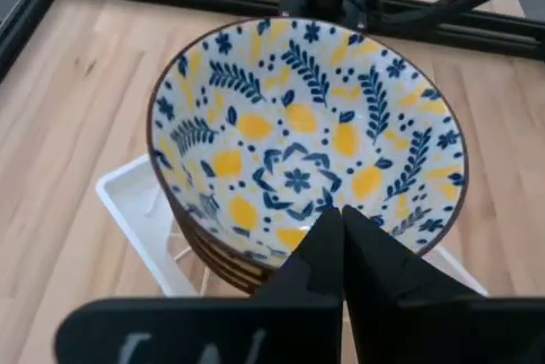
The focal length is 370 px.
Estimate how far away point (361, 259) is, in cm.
7.7
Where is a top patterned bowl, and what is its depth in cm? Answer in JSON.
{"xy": [302, 126], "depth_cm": 18.7}
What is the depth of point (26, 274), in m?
0.311
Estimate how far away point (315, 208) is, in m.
0.174
